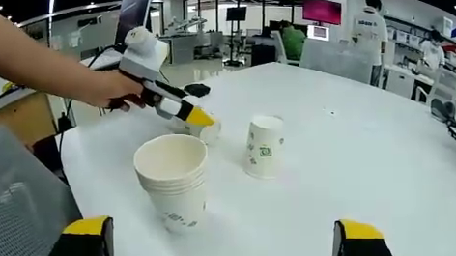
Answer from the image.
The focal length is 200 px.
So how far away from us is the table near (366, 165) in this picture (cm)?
32

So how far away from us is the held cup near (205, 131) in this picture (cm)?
38

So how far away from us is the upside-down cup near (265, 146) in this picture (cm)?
29

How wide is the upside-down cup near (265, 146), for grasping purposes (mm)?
54

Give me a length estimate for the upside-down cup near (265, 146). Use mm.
97

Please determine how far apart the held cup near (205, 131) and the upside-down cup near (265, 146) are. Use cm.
13

